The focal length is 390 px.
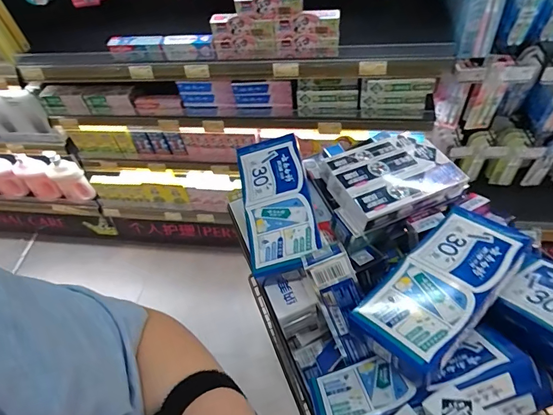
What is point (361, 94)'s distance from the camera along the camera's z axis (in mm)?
1070

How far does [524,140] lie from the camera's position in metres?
1.284

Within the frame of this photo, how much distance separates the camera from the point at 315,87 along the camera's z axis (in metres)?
1.094

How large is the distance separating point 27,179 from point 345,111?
134.7cm

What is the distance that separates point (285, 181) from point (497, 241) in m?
0.304

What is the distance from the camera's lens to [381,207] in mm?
541

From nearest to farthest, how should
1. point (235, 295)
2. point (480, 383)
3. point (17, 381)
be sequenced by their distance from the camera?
point (17, 381)
point (480, 383)
point (235, 295)

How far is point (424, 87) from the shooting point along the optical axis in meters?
1.041

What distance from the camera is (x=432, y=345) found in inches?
16.16

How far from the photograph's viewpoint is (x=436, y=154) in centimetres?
62.7

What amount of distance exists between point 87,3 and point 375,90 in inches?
34.64

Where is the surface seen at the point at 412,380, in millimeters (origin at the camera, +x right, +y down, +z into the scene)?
(152, 193, 434)

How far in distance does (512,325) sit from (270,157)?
407 millimetres

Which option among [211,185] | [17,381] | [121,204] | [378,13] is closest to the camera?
[17,381]

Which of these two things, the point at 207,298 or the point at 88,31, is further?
the point at 207,298

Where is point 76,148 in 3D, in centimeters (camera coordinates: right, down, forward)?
(-73.9, -21.7, 143.8)

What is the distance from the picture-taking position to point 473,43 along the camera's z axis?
1.013 meters

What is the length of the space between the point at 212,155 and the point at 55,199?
802 mm

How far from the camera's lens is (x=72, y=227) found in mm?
1825

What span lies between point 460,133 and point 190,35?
93.8 centimetres

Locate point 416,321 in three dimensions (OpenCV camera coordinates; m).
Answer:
(0.155, 0.126, 0.431)

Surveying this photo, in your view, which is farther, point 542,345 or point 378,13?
point 378,13

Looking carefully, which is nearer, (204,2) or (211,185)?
(204,2)
